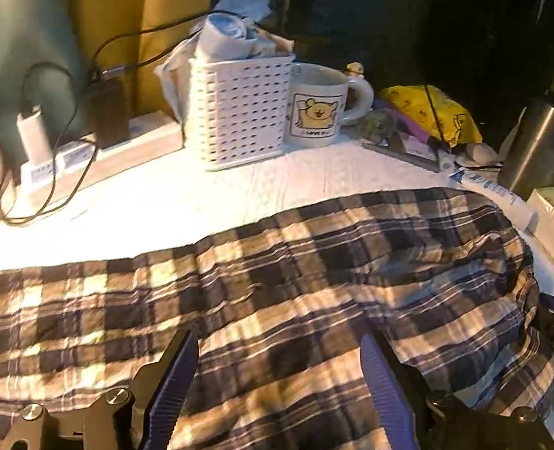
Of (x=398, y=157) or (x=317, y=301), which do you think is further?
(x=398, y=157)

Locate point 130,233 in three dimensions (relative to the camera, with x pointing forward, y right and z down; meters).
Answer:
(0.238, -0.122, 0.005)

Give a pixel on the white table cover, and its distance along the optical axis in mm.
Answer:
[191,204], 270 mm

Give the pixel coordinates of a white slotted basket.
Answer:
[239,116]

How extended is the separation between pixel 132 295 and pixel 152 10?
0.867 feet

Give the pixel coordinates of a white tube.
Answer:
(494, 195)

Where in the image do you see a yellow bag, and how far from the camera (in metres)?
(434, 111), 0.365 metres

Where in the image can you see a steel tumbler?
(541,144)

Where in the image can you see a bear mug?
(323, 104)

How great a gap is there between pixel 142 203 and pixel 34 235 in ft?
0.36

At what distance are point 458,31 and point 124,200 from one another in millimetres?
849

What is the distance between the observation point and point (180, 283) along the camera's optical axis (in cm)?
18.0

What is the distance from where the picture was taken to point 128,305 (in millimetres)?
165

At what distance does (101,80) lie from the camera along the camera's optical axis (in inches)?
9.80

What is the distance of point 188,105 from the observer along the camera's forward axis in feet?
0.94

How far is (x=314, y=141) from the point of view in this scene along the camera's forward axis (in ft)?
1.16

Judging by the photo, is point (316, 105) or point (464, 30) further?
point (464, 30)

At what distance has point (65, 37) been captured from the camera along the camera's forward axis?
200 millimetres

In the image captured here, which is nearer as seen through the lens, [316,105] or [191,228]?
[191,228]

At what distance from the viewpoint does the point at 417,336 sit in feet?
0.50

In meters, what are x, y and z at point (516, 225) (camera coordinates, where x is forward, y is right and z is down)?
(0.288, 0.283, -0.007)

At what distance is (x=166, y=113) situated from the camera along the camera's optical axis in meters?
0.34
